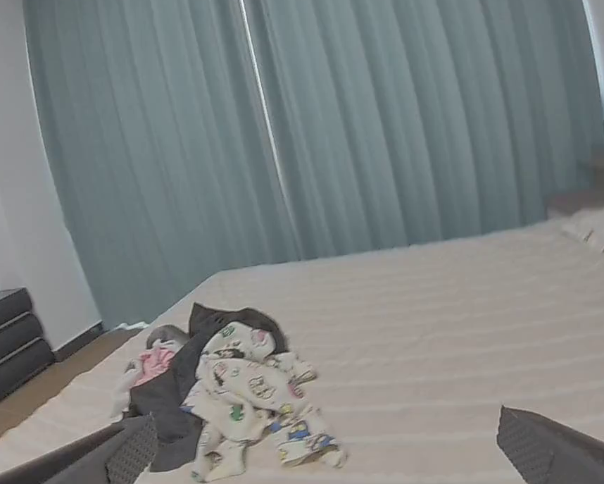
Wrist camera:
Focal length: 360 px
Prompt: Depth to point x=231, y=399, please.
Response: 0.64 m

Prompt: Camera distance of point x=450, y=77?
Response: 1.53 m

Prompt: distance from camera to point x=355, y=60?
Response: 1.62 m

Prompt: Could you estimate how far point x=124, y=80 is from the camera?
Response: 1.99 m

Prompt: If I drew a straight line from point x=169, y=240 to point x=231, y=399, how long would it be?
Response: 1.73 m

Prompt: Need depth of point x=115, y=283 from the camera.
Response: 2.44 m

